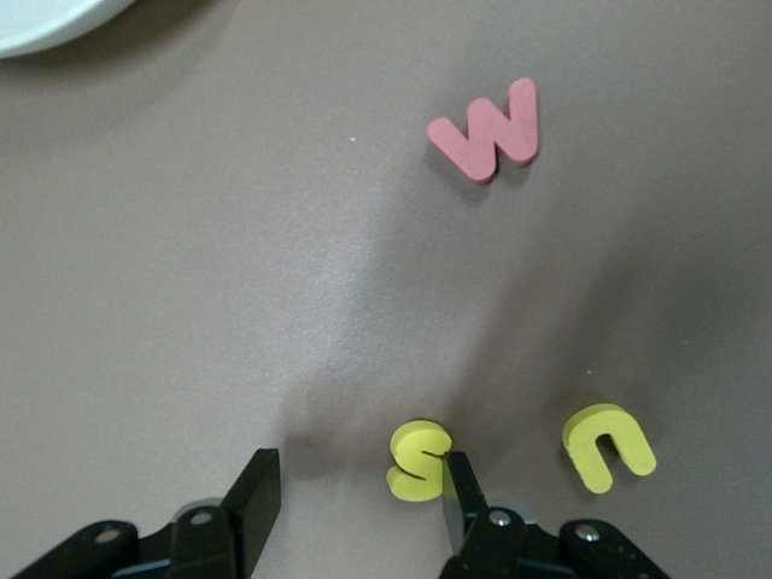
Depth aside, aligning with the cream-white plate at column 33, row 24 needs a move of eleven centimetres to the left and fifteen centimetres up.
